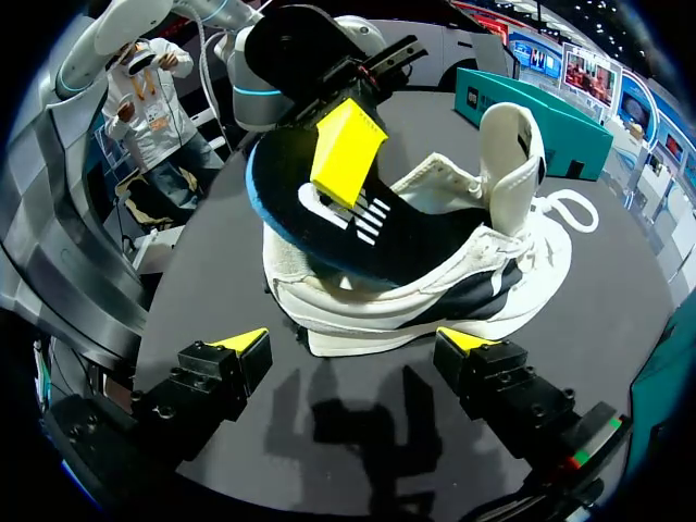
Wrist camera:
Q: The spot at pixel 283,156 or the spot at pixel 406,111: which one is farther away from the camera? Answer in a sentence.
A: It's the spot at pixel 406,111.
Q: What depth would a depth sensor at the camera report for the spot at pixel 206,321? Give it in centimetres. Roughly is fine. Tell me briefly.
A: About 21 cm from the camera.
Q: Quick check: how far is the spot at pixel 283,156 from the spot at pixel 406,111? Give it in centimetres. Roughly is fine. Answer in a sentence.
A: My estimate is 60 cm.
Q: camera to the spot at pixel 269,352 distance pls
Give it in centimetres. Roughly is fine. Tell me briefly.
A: Roughly 10 cm.
